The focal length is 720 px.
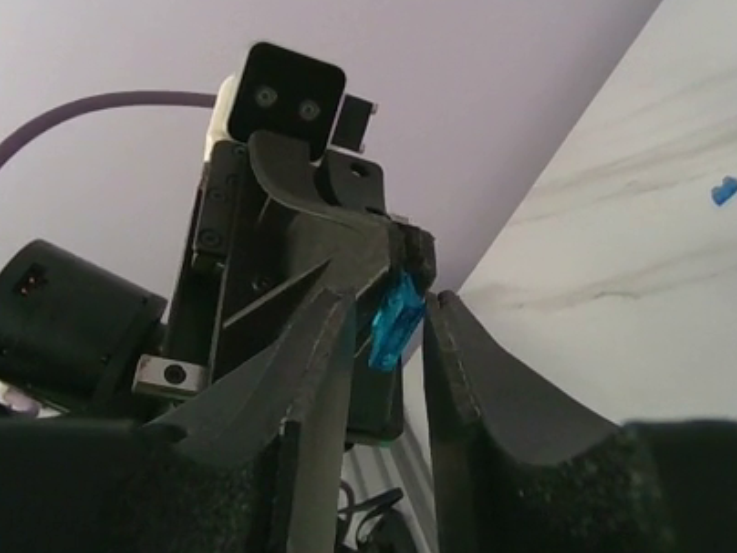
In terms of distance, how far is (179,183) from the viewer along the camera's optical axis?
702 mm

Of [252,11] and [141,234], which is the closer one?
[252,11]

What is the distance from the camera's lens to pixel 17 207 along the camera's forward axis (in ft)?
2.260

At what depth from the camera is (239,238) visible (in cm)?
22.4

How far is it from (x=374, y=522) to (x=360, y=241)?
0.520 meters

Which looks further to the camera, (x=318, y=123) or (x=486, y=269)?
(x=486, y=269)

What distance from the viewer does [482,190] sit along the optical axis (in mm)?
759

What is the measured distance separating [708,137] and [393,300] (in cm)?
45.7

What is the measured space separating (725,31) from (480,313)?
0.328 m

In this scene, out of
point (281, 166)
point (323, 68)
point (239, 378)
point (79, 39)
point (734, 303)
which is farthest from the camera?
point (79, 39)

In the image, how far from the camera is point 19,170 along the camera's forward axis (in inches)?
26.65

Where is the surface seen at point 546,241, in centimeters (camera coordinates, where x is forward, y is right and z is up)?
(65.0, 16.3, 3.2)

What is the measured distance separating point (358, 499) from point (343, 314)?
2.008 feet

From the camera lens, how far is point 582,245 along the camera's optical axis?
1.944ft

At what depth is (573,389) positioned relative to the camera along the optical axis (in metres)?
0.501

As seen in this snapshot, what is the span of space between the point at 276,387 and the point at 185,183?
0.642 meters

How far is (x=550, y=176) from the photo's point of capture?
2.361 feet

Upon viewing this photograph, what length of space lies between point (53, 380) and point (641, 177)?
469mm

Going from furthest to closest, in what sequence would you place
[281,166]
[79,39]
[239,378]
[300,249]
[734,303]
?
[79,39]
[734,303]
[281,166]
[300,249]
[239,378]

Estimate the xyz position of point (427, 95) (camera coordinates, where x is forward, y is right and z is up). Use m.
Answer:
(0.713, 0.060, 0.183)

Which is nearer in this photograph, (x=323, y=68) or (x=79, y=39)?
(x=323, y=68)

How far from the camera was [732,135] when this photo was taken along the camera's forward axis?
0.490 metres

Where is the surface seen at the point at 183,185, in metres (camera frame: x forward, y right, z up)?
(0.703, -0.180, 0.090)
